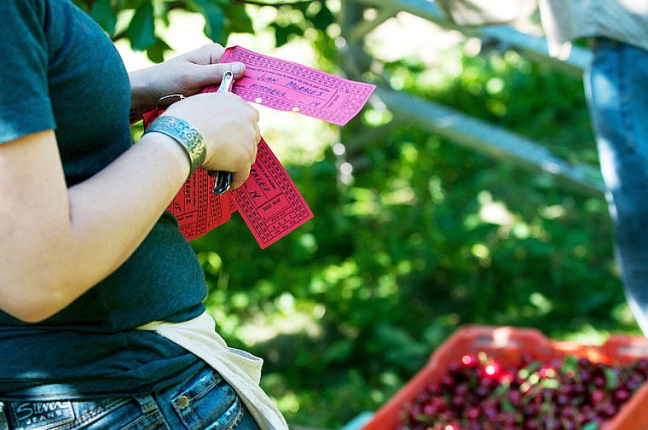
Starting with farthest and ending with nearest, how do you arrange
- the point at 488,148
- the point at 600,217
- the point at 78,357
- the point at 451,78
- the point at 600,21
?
the point at 451,78, the point at 600,217, the point at 488,148, the point at 600,21, the point at 78,357

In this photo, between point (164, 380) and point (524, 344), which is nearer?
point (164, 380)

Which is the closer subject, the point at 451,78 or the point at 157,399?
the point at 157,399

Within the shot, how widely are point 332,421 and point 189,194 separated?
1933 millimetres

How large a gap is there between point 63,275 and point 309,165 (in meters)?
3.49

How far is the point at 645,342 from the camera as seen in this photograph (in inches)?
102

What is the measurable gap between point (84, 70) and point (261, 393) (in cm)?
43

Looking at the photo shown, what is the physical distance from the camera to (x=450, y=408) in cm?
256

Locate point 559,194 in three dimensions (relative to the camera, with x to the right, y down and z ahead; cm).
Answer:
(120, -11, 417)

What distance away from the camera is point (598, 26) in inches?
81.4

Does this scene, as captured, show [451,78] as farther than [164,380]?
Yes

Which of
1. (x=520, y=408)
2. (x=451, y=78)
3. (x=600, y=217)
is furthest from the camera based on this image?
(x=451, y=78)

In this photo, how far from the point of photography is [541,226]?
354 centimetres

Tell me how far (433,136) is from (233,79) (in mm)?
3654

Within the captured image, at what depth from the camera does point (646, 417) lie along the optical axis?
7.43 ft

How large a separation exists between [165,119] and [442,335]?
8.52 ft

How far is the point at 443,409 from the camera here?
249cm

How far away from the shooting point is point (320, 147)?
14.2ft

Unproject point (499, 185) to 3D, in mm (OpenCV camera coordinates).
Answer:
(829, -139, 3875)

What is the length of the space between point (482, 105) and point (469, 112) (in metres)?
0.13

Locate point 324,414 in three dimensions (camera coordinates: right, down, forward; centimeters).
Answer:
(0, 71, 290)

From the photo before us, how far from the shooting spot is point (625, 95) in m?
2.09

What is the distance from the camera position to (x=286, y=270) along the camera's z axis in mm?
3668
